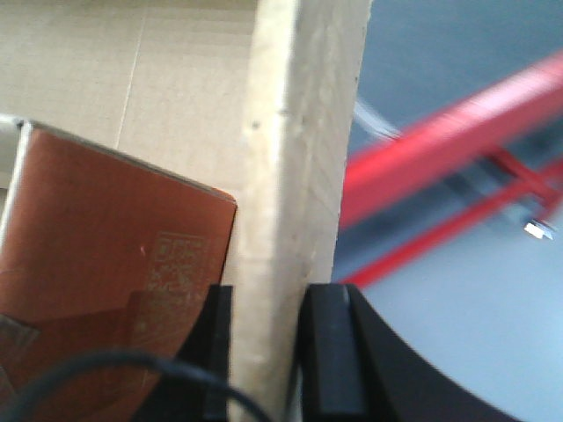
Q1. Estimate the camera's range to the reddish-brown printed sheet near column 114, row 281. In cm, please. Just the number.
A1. 14.1

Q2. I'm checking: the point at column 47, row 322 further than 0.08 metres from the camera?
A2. yep

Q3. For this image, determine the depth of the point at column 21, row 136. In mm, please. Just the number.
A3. 109

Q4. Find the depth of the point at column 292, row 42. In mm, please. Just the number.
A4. 86

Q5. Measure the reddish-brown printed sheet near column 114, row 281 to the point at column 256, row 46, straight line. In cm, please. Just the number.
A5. 9.2

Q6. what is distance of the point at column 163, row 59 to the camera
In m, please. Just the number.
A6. 0.303

